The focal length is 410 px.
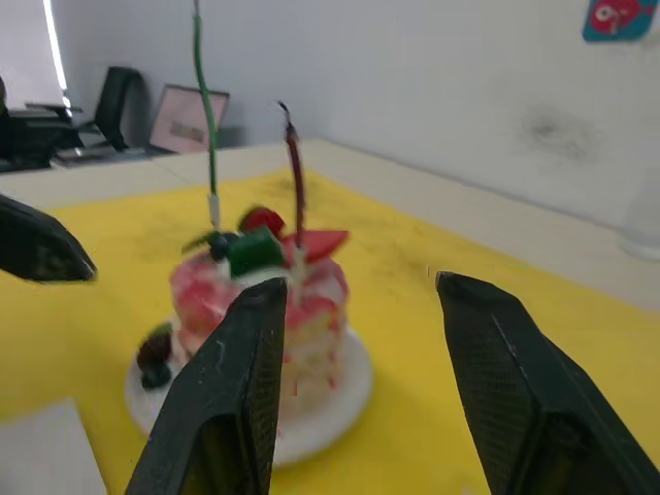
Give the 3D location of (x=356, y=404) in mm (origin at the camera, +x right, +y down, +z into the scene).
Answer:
(11, 75, 184)

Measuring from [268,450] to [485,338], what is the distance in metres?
0.04

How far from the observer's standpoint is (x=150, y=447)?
5.4cm

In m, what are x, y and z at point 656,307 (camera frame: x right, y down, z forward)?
(0.311, 0.062, 0.375)

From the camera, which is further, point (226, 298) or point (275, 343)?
point (226, 298)

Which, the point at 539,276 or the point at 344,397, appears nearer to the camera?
the point at 344,397

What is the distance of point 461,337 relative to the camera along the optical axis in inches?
3.32

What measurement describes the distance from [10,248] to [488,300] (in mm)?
176

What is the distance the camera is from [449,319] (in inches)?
3.63

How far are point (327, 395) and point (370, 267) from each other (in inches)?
7.45

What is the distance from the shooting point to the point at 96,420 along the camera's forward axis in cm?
18.8

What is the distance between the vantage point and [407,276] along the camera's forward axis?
347 mm

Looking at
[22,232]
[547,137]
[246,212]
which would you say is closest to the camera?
[22,232]

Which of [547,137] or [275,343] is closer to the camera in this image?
[275,343]

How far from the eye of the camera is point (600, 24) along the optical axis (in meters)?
0.53

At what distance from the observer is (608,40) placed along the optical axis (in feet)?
1.73

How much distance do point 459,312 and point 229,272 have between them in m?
0.10

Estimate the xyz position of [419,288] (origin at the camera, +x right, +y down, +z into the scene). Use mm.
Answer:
(72, 37, 330)

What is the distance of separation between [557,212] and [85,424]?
25.08 inches

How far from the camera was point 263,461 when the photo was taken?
0.07 m

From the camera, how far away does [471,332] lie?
0.08 metres

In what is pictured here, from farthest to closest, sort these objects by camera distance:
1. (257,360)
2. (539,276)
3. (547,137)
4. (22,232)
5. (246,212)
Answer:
(547,137), (539,276), (246,212), (22,232), (257,360)

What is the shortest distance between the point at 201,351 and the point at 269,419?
18 millimetres
